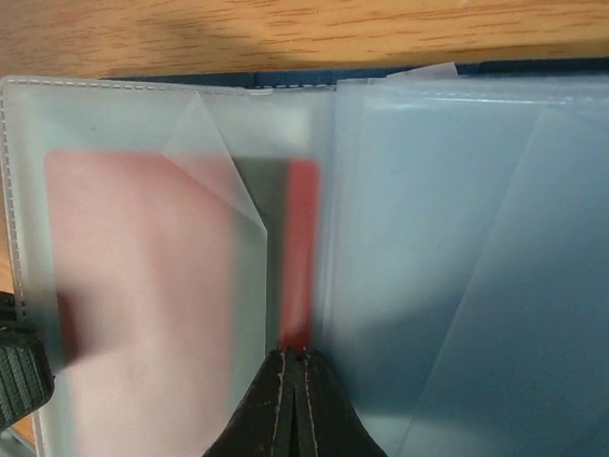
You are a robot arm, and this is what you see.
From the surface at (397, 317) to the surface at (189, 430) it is 7.7 cm.
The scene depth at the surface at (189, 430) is 12.3 cm.
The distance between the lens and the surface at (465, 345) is 7.8 cm.
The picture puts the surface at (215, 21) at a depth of 9.7 cm.
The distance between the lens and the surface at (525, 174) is 6.7 cm.
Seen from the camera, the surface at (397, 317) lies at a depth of 8.3 cm.
